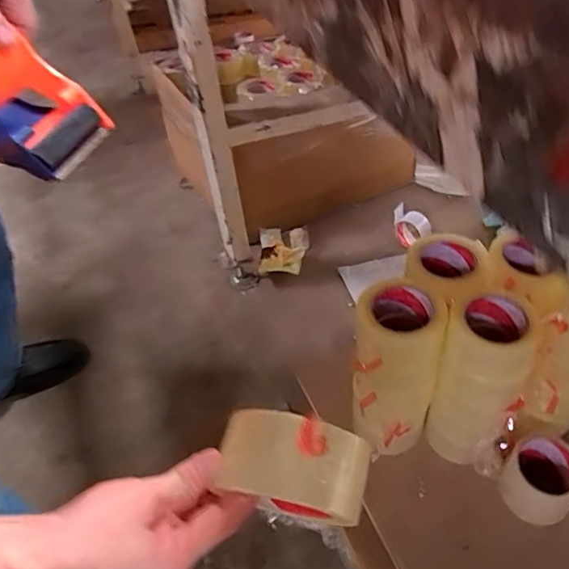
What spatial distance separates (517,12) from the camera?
0.174 m

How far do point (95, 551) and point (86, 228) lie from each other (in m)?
1.148

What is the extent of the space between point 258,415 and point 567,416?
1.722ft

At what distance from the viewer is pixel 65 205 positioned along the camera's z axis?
1.414 meters

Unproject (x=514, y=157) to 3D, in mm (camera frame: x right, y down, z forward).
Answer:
(99, -55, 201)

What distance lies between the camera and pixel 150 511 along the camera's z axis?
1.082 ft

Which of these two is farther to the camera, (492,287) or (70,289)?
(70,289)

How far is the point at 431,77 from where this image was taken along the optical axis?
237mm

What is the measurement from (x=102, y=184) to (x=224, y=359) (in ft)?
2.273

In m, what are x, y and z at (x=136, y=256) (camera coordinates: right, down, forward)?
(-0.346, -0.069, 1.303)

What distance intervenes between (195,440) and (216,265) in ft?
1.447

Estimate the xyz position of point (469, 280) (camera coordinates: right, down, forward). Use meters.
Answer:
(0.250, -0.005, 0.636)

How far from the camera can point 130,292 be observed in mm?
1228

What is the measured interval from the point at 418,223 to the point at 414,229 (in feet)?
0.084

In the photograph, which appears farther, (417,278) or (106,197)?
(106,197)

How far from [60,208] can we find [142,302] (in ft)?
1.318

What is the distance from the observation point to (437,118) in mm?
243

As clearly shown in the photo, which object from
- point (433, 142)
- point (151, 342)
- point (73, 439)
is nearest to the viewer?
point (433, 142)

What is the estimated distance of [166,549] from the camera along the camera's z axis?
32.9 cm

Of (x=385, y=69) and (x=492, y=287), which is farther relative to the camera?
(x=492, y=287)

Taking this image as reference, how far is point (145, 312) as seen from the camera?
1.185 meters

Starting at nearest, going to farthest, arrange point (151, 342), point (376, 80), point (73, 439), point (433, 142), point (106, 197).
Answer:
1. point (433, 142)
2. point (376, 80)
3. point (73, 439)
4. point (151, 342)
5. point (106, 197)

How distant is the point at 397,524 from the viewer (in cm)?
67.2
